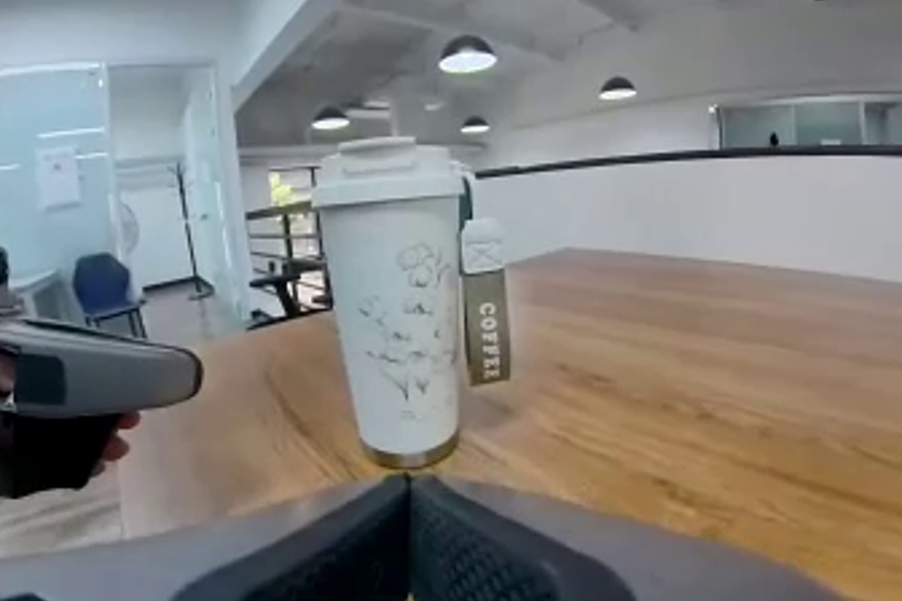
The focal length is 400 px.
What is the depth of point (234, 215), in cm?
360.7
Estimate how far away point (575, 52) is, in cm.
596.2
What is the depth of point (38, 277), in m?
2.35
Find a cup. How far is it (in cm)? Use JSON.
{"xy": [406, 307], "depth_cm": 22.3}
